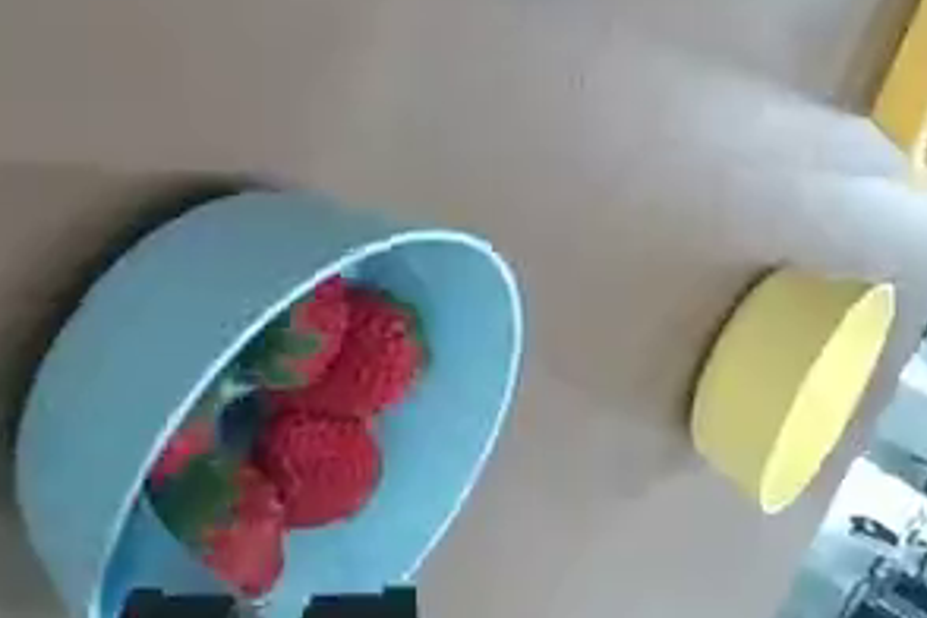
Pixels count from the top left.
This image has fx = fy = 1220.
From the blue bowl at 162,323, in which camera directions and by how much does the yellow bowl at 792,361 lie? Left/right, up/down, forward/back please. [mm]
221 millimeters right, 30 millimeters down and 300 millimeters forward.
Does moving the yellow bowl at 792,361 to where the strawberry at 323,458 is mean moving it farther from the camera or closer to the camera?
Closer.
To bring the strawberry at 323,458 to the blue bowl at 162,323, is the motion to the right or to the left in the image?
Left.
Up or down in the image: which way must the blue bowl at 162,323 move to reach the strawberry at 323,458?
Down.
Does the strawberry at 323,458 exceed the width that fits between gripper fingers opened to 60 millimeters? Write 1 for yes and 0 for no.
0
